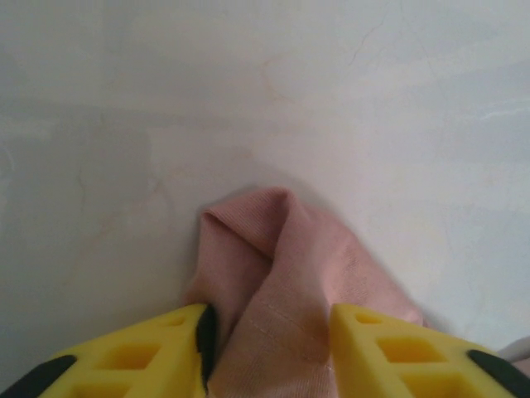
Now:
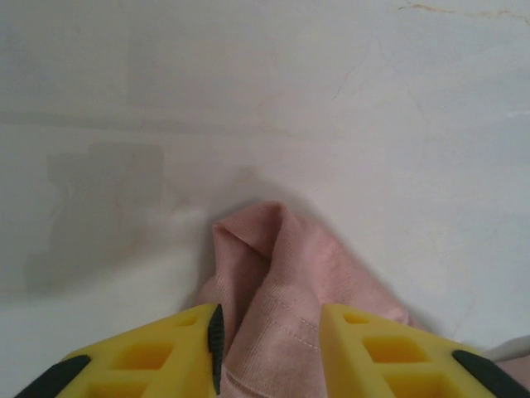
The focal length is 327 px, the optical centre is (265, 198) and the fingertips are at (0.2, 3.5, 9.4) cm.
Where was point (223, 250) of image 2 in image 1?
[214, 243]
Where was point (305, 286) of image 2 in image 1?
[315, 287]
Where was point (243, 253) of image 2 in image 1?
[239, 247]
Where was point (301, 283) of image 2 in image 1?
[309, 283]
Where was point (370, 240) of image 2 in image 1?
[386, 234]
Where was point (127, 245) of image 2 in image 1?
[93, 235]
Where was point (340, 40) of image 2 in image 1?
out of view
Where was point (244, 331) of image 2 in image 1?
[239, 335]
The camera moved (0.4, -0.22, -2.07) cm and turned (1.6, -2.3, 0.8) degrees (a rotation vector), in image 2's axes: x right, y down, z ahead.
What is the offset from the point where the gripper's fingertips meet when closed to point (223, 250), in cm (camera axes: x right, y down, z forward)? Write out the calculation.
Match in image 1: (214, 243)
Lens distortion: small
Without the rotation = (214, 243) rotated by (-1.6, 2.3, -0.8) degrees = (228, 253)
Shift in x = 228 - 223 = 5 px, too small to triangulate
Depth by eye: about 11.7 cm
Right of the camera = (x - centre x) * depth / focal length = (223 - 265) * 11.7 / 327 = -1.5 cm
Down from the camera = (y - centre y) * depth / focal length = (250 - 198) * 11.7 / 327 = 1.9 cm
From the fingertips = (right, down, depth) - fingertips = (-1.5, 1.9, 11.7) - (0.2, 3.5, 9.4) = (-1.7, -1.6, 2.3) cm
Between the fingers? no
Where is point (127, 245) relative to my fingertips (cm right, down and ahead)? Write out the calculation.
Match in image 1: (93, 235)
Lens distortion: small
Without the rotation = (93, 235) rotated by (-1.6, 2.3, -0.8) degrees = (109, 246)
Shift in x = 109 - 127 = -18 px
Pixels from centre = 109 - 265 = -156 px
Depth = (focal length * move right - pixels from centre * move ahead) / shift = (327 * 0.4 - (-156) * (-2.07)) / (-18) = (130.8 - 322.92) / (-18) = -192.12 / (-18) = 10.7 cm
Right of the camera = (x - centre x) * depth / focal length = (127 - 265) * 10.7 / 327 = -4.5 cm
Down from the camera = (y - centre y) * depth / focal length = (245 - 198) * 10.7 / 327 = 1.5 cm
From the fingertips = (right, down, depth) - fingertips = (-4.5, 1.5, 10.7) - (0.2, 3.5, 9.4) = (-4.7, -2.0, 1.3) cm
Between the fingers? no
